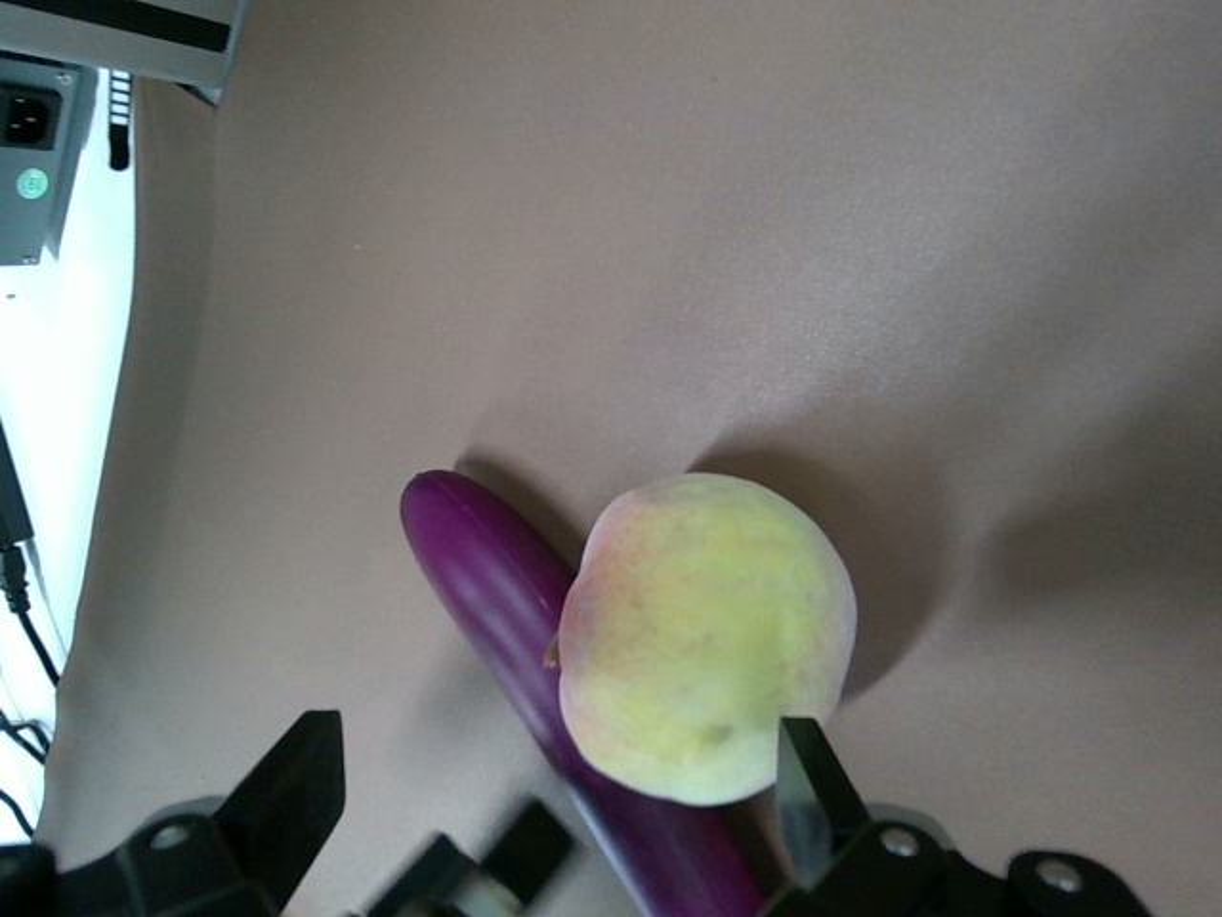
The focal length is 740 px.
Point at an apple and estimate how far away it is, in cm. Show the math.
Location: (711, 610)
Endpoints: (653, 796), (757, 484)
Apparent span = √((757 - 653)² + (796 - 484)²) = 329 px
Real span ≈ 7.6 cm
Distance from the camera = focal length × real span / apparent span = 740 × 7.6 / 329 = 17.1 cm
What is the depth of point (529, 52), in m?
0.22
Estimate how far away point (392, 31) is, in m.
0.24
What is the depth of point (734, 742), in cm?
15.4
